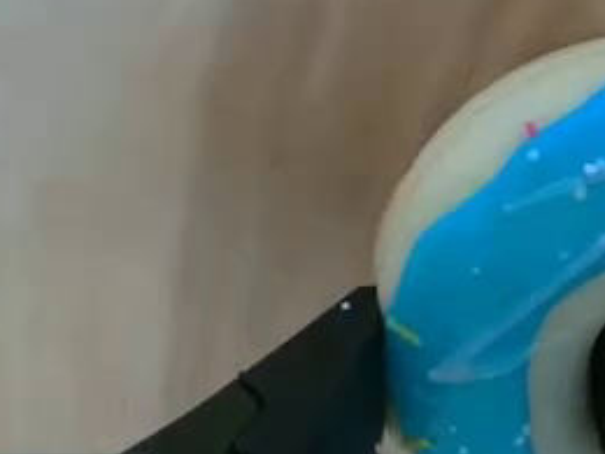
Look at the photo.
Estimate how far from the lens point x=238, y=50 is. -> 10.7 centimetres or so.
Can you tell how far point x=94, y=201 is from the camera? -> 12.3 centimetres, roughly.
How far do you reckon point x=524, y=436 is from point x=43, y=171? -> ~8.0 centimetres
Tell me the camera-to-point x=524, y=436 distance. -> I'd estimate 8.7 centimetres.
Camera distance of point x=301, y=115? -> Looks like 11.0 centimetres.
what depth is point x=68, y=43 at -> It's 11.0 centimetres away.
